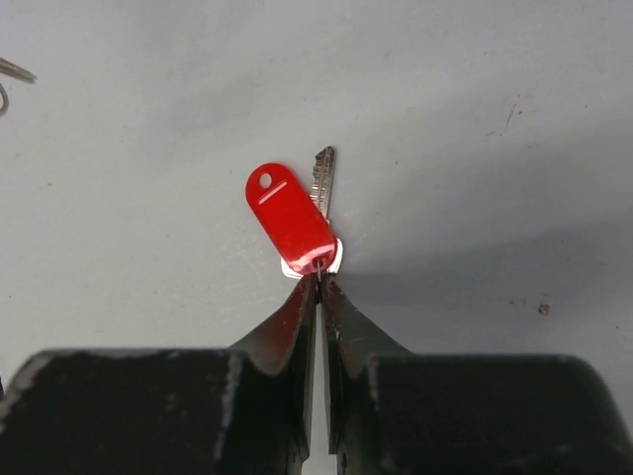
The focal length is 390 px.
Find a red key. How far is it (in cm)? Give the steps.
Position in the image: (295, 225)
Edges: (258, 167), (324, 270)
Size in the image = √((324 - 258)² + (270 - 167)²) = 122 px
Actual size ≈ 4.9 cm
Depth = focal length · actual size / size in the image = 390 · 4.9 / 122 = 15.7 cm
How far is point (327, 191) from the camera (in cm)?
15.1
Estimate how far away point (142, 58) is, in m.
0.17
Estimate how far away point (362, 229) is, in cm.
14.9
